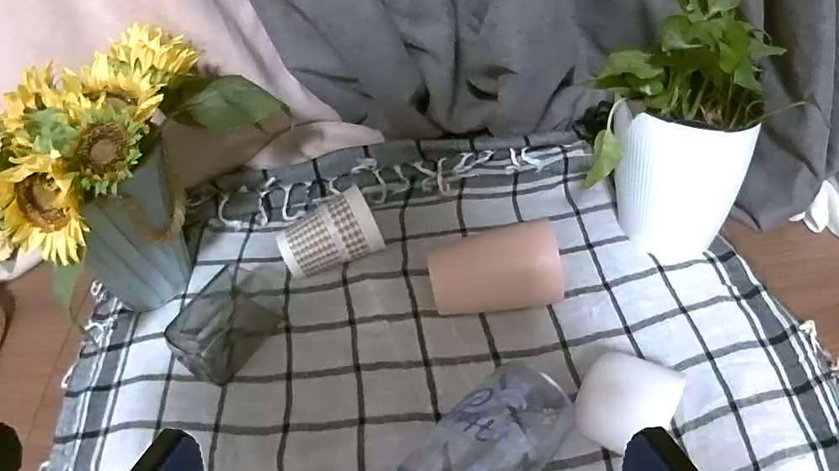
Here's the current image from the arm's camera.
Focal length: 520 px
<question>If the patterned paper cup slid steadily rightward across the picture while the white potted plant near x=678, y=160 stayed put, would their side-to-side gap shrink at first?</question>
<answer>yes</answer>
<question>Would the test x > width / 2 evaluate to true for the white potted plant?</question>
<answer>yes</answer>
